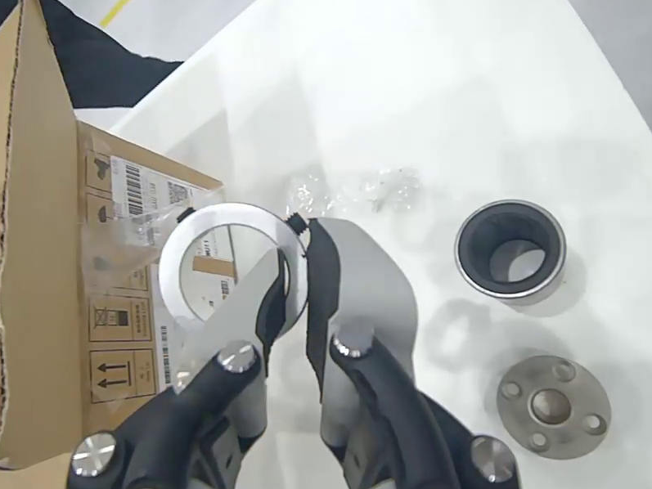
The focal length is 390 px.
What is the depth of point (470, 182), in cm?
27.7
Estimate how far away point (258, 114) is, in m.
0.415
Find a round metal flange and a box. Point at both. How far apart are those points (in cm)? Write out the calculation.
Round metal flange: pixel (553, 406), depth ≈ 19.9 cm
Box: pixel (41, 331), depth ≈ 16.5 cm
Offset in the image plane ≈ 24.9 cm
Depth offset = 19.9 - 16.5 = 3.4 cm
Distance = sqrt(offset in the image plane^2 + depth offset^2) = sqrt(24.9^2 + 3.4^2) = 25.1 cm
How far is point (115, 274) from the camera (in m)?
0.277
